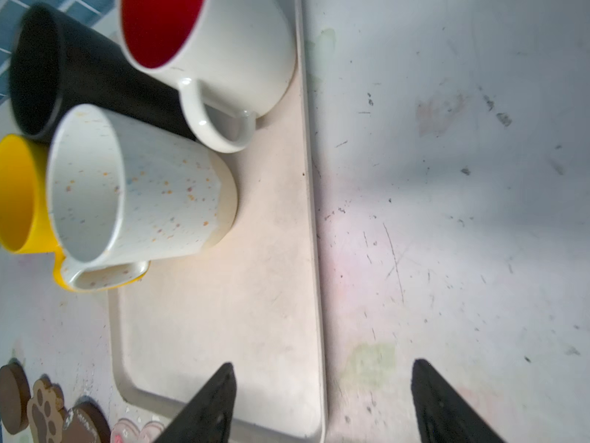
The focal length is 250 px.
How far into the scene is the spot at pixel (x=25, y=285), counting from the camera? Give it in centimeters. About 45.7 cm
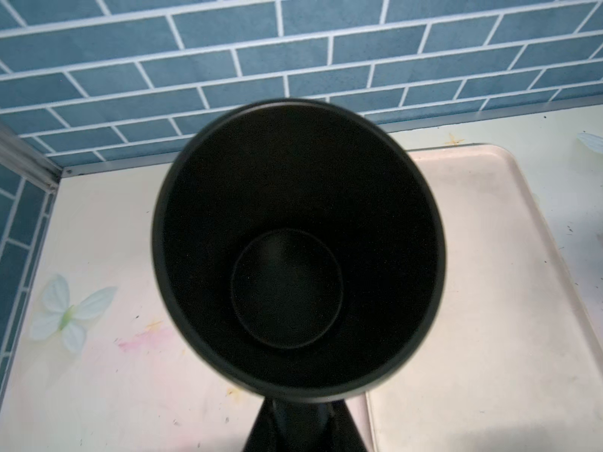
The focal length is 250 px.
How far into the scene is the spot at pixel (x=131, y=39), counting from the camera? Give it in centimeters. About 31.2 cm
